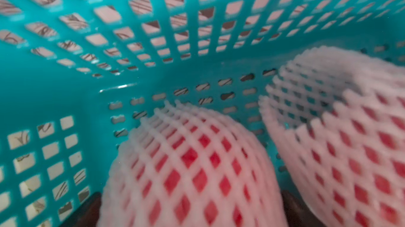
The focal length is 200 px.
alignment move for the netted apple near 188,161?
0.1 centimeters to the left; 3.2 centimeters up

i need the depth for the netted apple near 188,161
7.5 centimeters

